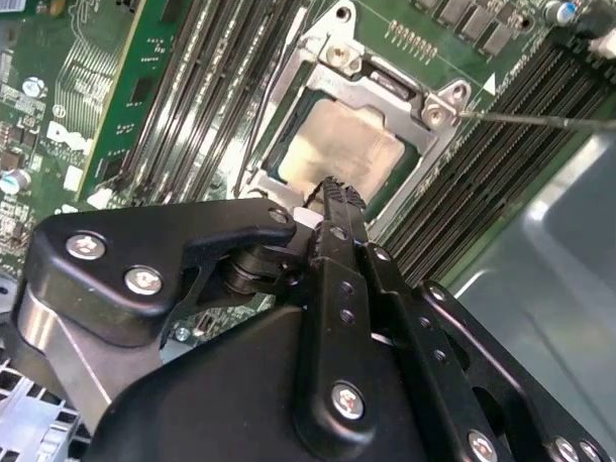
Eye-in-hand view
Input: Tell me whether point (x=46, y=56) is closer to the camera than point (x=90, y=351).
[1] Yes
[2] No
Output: [2]
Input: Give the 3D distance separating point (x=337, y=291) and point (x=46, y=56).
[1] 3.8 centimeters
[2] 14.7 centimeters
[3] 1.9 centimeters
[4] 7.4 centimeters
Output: [2]
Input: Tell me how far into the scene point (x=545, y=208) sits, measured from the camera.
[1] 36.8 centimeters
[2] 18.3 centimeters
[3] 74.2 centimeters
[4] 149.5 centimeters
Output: [2]
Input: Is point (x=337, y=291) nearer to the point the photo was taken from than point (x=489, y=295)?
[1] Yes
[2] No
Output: [1]
